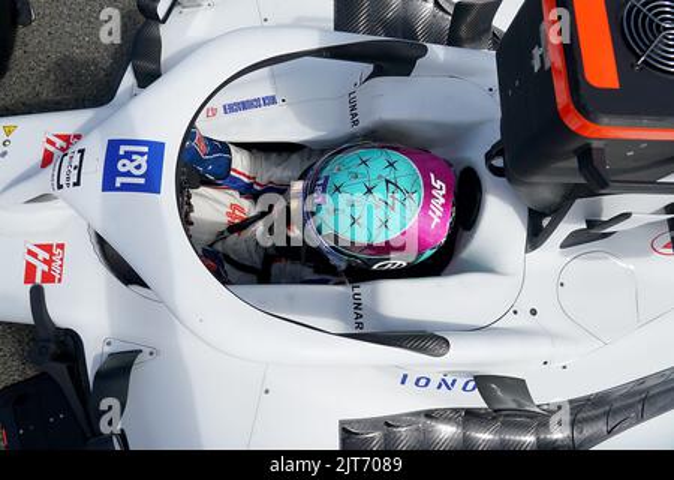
The pink and teal helmet at pixel (379,206) and the haas logo on helmet at pixel (438,200) are 12 cm apart.
The spot at pixel (664,365) and the spot at pixel (372,305) sit about 68 cm from each other.
In camera coordinates, the pink and teal helmet at pixel (379,206) has a depth of 203 cm.
